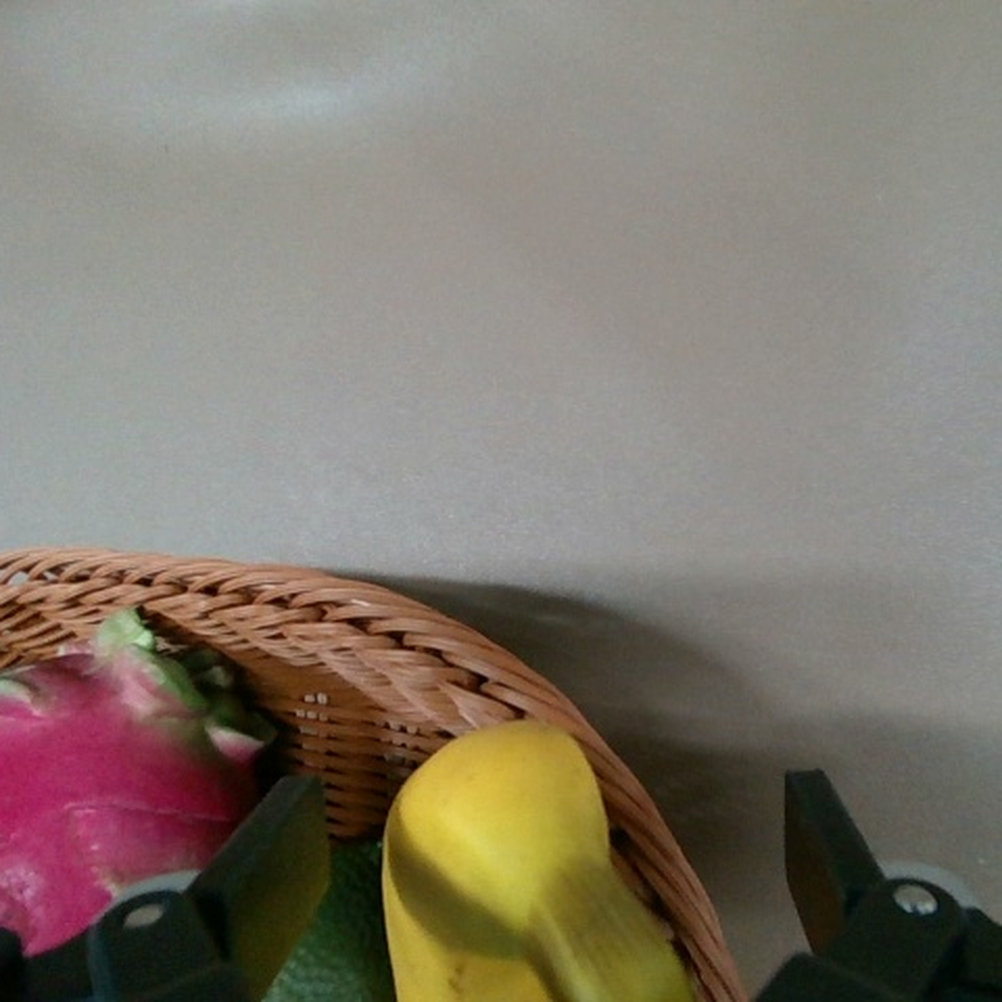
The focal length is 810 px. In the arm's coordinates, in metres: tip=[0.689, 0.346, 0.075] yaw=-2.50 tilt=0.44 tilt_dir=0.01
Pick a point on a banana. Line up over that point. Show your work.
Banana: at (510, 907)
Going straight down, the gripper lands at: (557, 798)
Offset right in the picture ~ 0.010 m, after correcting for the viewing angle (in raw pixels, the point is left of the landing spot)
Offset up in the picture ~ -0.007 m
Picture right, in the arm's axes = (cos(yaw), sin(yaw)) = (cos(-2.50), sin(-2.50)) = (-0.801, -0.598)
Picture up, in the arm's axes = (-sin(yaw), cos(yaw)) = (0.598, -0.801)
Move = offset right * picture right + offset up * picture up = 0.010 * (-0.801, -0.598) + (-0.007) * (0.598, -0.801) = (-0.012, 0.000) m
Target = tip + move = (0.689, 0.346) + (-0.012, 0.000) = (0.677, 0.346) m
Distance to move = sqrt((-0.012)**2 + 0.000**2) = 0.012 m
Lined up before the move (within 0.02 m)? 0.012 < 0.02, so yes
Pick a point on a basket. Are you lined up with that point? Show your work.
Basket: at (347, 708)
Going straight down, the gripper lands at: (557, 798)
Offset right in the picture ~ -0.103 m
Offset up in the picture ~ 0.007 m
Picture right, in the arm's axes = (cos(yaw), sin(yaw)) = (cos(-2.50), sin(-2.50)) = (-0.801, -0.598)
Picture up, in the arm's axes = (-sin(yaw), cos(yaw)) = (0.598, -0.801)
Move = offset right * picture right + offset up * picture up = -0.103 * (-0.801, -0.598) + 0.007 * (0.598, -0.801) = (0.087, 0.056) m
Target = tip + move = (0.689, 0.346) + (0.087, 0.056) = (0.776, 0.402) m
Distance to move = sqrt(0.087**2 + 0.056**2) = 0.103 m
Lined up (within 0.02 m)? 0.103 >= 0.02, so no
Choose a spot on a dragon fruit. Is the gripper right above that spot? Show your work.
Dragon fruit: at (92, 762)
Going straight down, the gripper lands at: (557, 798)
Offset right in the picture ~ -0.129 m
Offset up in the picture ~ 0.000 m
Picture right, in the arm's axes = (cos(yaw), sin(yaw)) = (cos(-2.50), sin(-2.50)) = (-0.801, -0.598)
Picture up, in the arm's axes = (-sin(yaw), cos(yaw)) = (0.598, -0.801)
Move = offset right * picture right + offset up * picture up = -0.129 * (-0.801, -0.598) + 0.000 * (0.598, -0.801) = (0.103, 0.077) m
Target = tip + move = (0.689, 0.346) + (0.103, 0.077) = (0.792, 0.423) m
Distance to move = sqrt(0.103**2 + 0.077**2) = 0.129 m
Lined up (within 0.02 m)? 0.129 >= 0.02, so no
